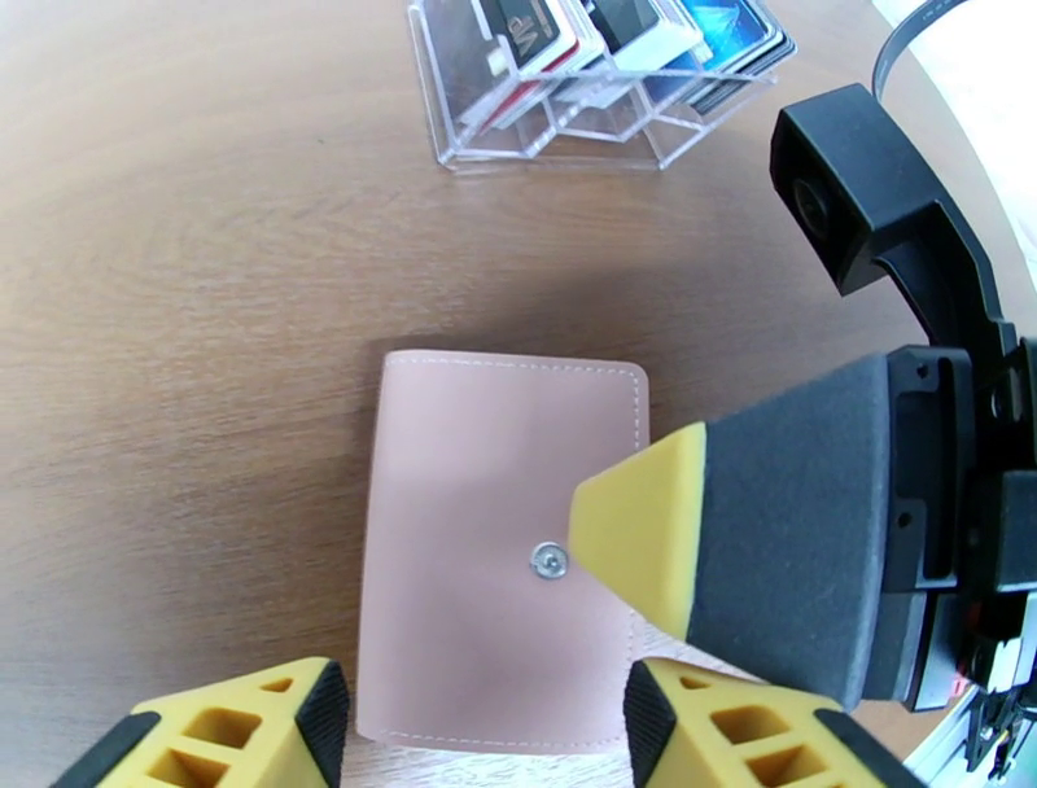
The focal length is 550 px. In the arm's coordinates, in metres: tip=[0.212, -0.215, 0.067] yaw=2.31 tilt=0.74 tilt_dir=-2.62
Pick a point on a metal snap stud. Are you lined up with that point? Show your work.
Metal snap stud: at (548, 561)
Going straight down, the gripper lands at: (477, 644)
Error right in the picture ≈ 0.017 m
Error up in the picture ≈ 0.020 m
Picture right, in the arm's axes = (cos(yaw), sin(yaw)) = (cos(2.31), sin(2.31)) = (-0.674, 0.739)
Picture up, in the arm's axes = (-sin(yaw), cos(yaw)) = (-0.739, -0.674)
Move = error right · picture right + error up · picture up = 0.017 · (-0.674, 0.739) + 0.020 · (-0.739, -0.674) = (-0.026, -0.001) m
Goal = tip + move = (0.212, -0.215) + (-0.026, -0.001) = (0.186, -0.216) m
Distance to move = √((-0.026)² + (-0.001)²) = 0.026 m
Lined up (within 0.02 m)? 0.026 ≥ 0.02, so no
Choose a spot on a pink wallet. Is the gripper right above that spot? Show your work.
Pink wallet: at (498, 649)
Going straight down, the gripper lands at: (477, 644)
Error right in the picture ≈ 0.005 m
Error up in the picture ≈ -0.002 m
Picture right, in the arm's axes = (cos(yaw), sin(yaw)) = (cos(2.31), sin(2.31)) = (-0.674, 0.739)
Picture up, in the arm's axes = (-sin(yaw), cos(yaw)) = (-0.739, -0.674)
Move = error right · picture right + error up · picture up = 0.005 · (-0.674, 0.739) + (-0.002) · (-0.739, -0.674) = (-0.002, 0.005) m
Goal = tip + move = (0.212, -0.215) + (-0.002, 0.005) = (0.210, -0.210) m
Distance to move = √((-0.002)² + 0.005²) = 0.005 m
Lined up (within 0.02 m)? 0.005 < 0.02, so yes
